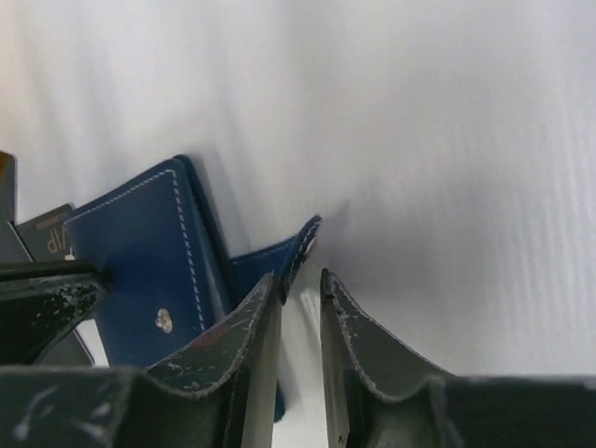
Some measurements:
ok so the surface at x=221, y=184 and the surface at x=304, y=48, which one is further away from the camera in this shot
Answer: The surface at x=221, y=184 sits farther back.
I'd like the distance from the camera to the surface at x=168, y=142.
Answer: Close to 17.5 cm.
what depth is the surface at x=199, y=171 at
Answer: The surface at x=199, y=171 sits about 17.0 cm away.
